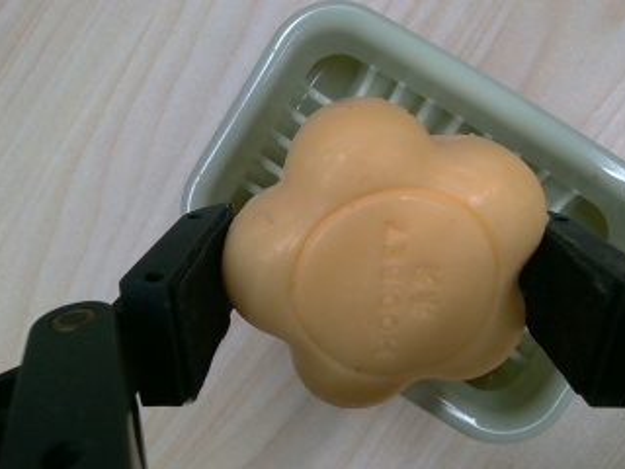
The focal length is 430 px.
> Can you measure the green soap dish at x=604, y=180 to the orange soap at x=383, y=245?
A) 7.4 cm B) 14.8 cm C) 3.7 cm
A
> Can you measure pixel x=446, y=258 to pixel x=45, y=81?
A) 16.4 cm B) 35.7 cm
A
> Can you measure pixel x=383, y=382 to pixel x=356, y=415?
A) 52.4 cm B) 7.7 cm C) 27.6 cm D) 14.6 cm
B
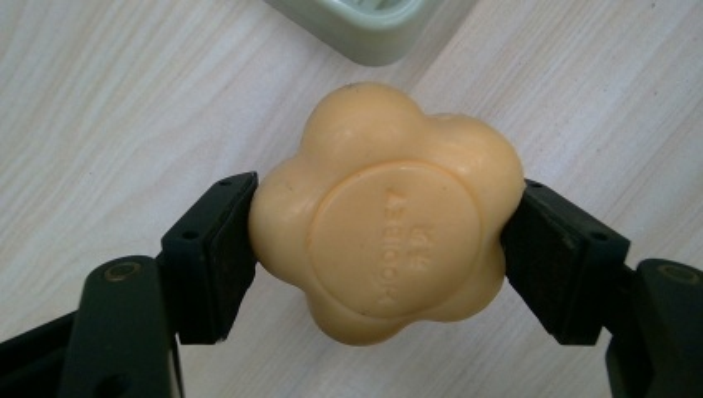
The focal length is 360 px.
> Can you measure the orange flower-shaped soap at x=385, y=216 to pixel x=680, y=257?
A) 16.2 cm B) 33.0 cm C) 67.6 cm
A
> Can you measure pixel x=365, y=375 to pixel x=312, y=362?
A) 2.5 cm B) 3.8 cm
A
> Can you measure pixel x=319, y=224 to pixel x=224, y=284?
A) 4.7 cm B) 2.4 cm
B
